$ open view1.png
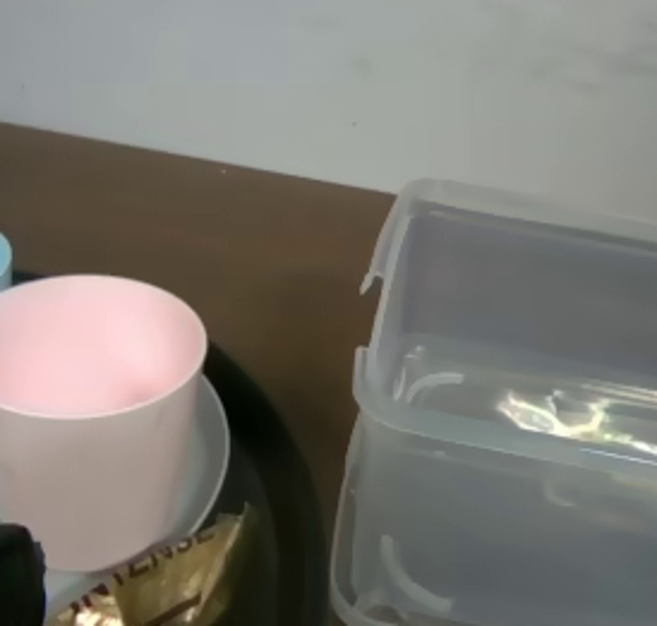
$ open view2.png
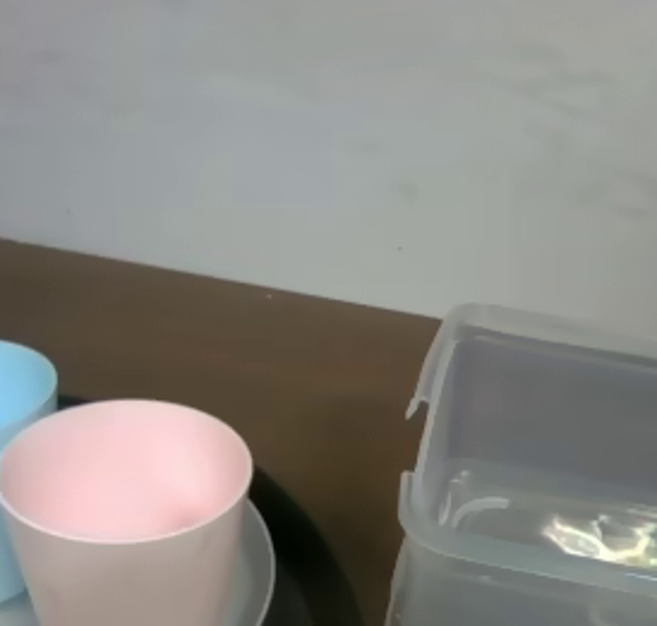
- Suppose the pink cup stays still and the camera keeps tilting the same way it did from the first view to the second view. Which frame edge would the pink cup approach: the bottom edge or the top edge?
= the bottom edge
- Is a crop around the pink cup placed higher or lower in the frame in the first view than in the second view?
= higher
